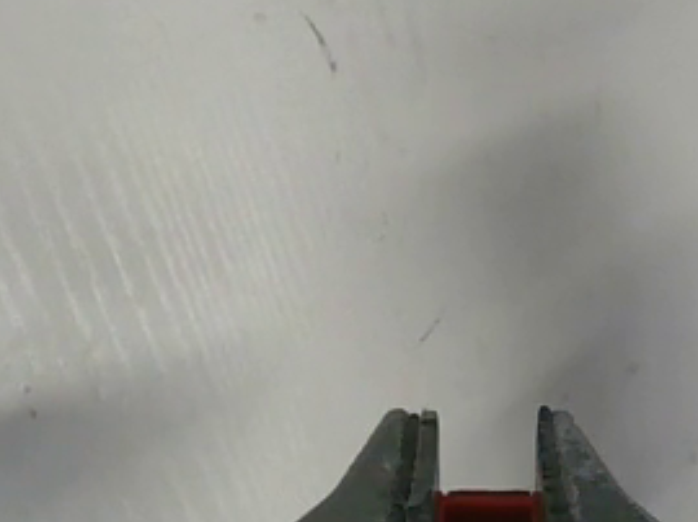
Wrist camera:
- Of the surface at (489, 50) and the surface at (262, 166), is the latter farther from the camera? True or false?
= false
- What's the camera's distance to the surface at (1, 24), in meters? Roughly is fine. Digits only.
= 0.17
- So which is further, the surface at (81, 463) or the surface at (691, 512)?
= surface at (691, 512)
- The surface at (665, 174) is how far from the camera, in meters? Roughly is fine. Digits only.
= 0.31
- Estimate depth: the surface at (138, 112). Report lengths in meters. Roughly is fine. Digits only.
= 0.19
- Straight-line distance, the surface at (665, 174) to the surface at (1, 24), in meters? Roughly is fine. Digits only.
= 0.21
